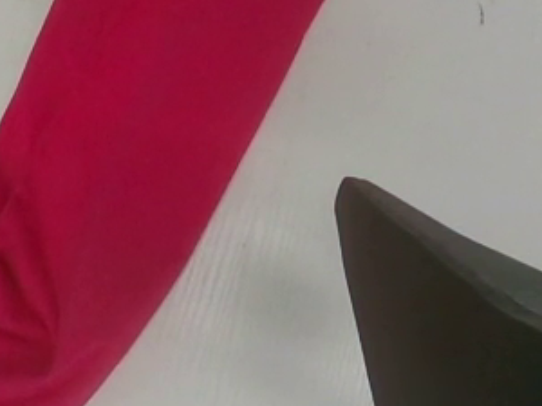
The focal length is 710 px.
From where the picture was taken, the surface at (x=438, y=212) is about forty-five centimetres away.
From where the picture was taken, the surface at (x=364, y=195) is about fourteen centimetres away.
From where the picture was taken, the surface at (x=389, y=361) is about thirteen centimetres away.
